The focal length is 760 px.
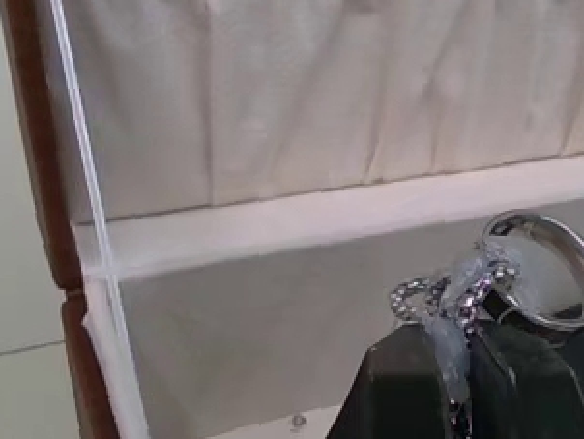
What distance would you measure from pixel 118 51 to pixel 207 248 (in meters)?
0.041

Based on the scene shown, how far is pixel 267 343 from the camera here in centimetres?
16.0

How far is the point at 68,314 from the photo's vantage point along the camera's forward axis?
0.147m

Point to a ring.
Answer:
(544, 265)

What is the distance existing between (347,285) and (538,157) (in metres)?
0.071

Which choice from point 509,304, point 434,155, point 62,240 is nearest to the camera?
point 509,304

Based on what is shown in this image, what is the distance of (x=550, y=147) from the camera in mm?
197

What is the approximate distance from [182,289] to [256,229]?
0.024 metres

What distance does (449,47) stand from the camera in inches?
6.87

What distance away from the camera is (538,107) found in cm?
19.0

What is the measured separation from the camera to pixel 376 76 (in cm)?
17.0

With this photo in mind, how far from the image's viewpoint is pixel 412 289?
0.371 feet

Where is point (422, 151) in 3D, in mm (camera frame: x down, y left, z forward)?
(-16, -32, 183)

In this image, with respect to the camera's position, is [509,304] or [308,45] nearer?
[509,304]

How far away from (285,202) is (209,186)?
0.018m

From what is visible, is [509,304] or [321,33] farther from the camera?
[321,33]

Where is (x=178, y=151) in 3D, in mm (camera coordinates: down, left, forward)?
(-14, 23, 161)

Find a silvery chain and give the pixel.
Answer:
[432, 298]

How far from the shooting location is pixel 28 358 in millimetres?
207
